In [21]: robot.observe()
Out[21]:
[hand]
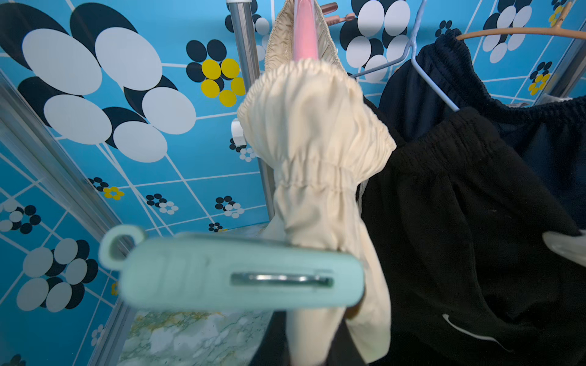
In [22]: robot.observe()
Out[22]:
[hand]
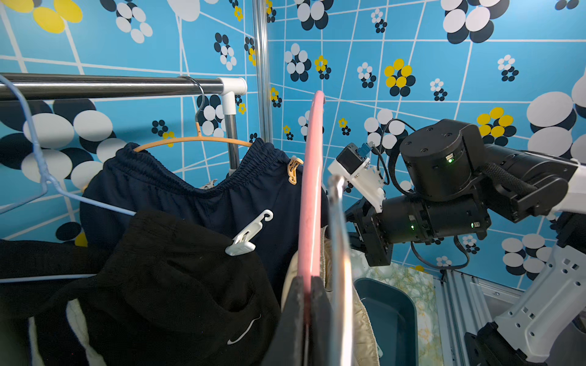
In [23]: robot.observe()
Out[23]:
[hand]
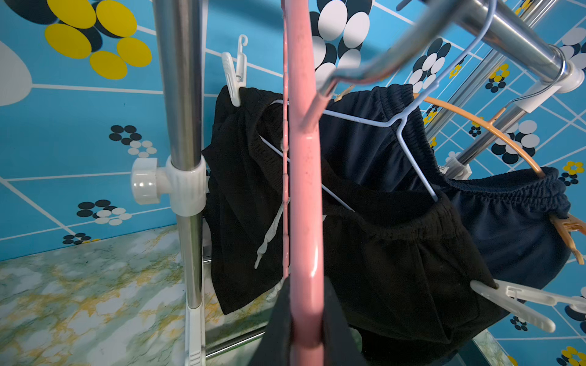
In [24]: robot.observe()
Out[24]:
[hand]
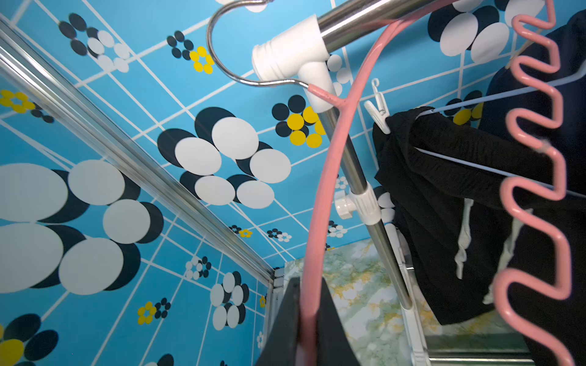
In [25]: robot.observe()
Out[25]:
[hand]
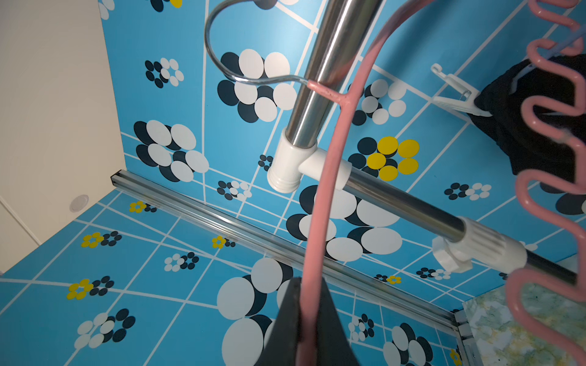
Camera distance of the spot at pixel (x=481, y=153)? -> 322 mm
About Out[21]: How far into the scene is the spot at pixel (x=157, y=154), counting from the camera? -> 447 mm
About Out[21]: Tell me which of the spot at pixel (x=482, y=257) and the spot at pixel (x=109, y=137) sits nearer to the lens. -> the spot at pixel (x=482, y=257)
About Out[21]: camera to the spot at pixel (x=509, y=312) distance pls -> 152 mm
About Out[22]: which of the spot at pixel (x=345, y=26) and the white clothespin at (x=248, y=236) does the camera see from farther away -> the spot at pixel (x=345, y=26)
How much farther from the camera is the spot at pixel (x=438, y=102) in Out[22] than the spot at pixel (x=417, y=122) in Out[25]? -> 261 mm
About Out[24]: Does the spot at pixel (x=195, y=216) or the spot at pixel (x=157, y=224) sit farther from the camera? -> the spot at pixel (x=195, y=216)
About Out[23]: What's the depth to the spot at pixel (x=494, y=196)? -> 268 mm
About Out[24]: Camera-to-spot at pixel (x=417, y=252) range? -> 481 mm
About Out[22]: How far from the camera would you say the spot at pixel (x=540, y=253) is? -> 587 mm
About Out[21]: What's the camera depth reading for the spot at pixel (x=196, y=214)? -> 564 mm
